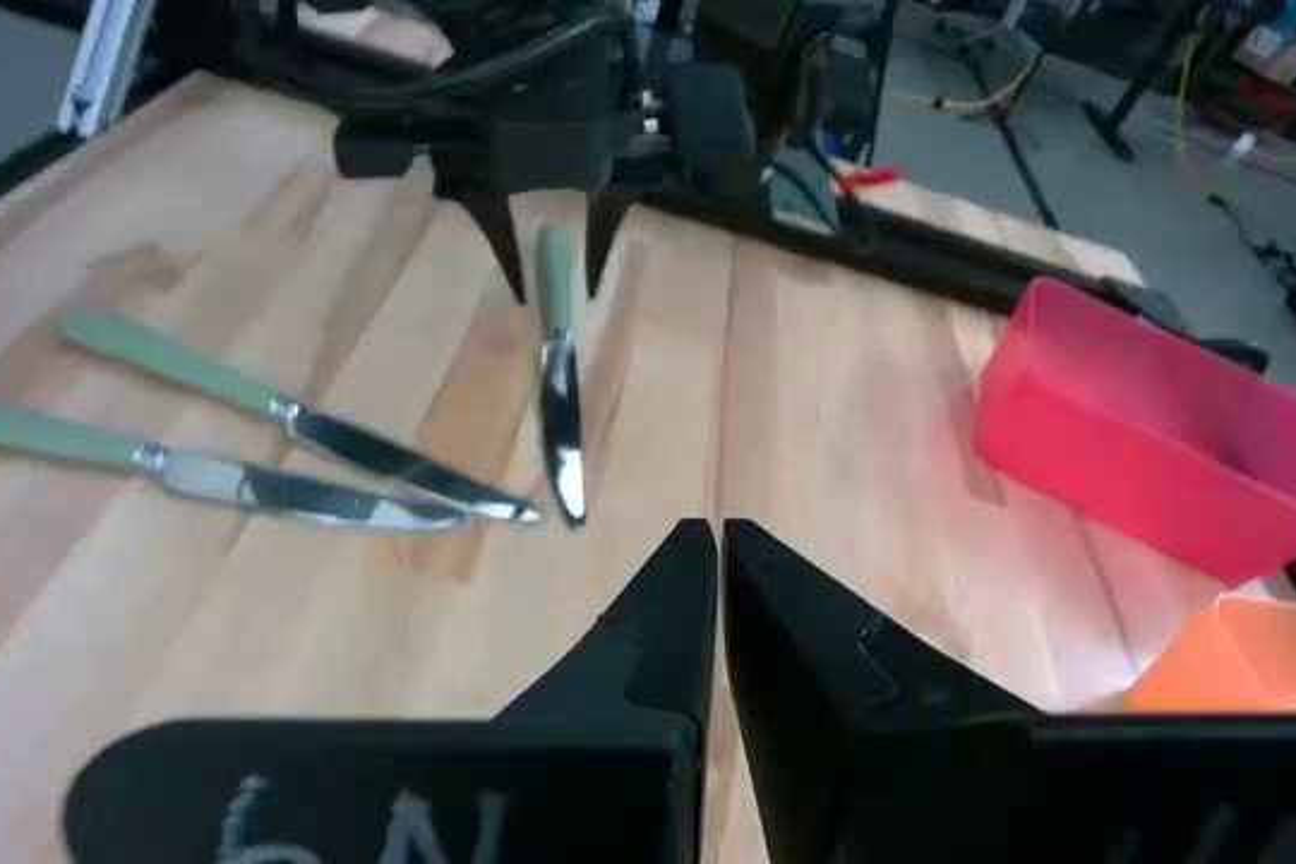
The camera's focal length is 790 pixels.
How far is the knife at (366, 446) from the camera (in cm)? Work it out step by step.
Actual size ~ 22.0 cm
Opposite edges: (71, 318), (535, 520)
Size in pixels = sqrt((535 - 71)**2 + (520 - 318)**2) = 506 px
Distance = focal length * actual size / size in pixels = 790 * 22.0 / 506 = 34.3 cm
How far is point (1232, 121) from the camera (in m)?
4.518
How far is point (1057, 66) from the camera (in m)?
4.358
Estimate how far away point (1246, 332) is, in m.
2.811
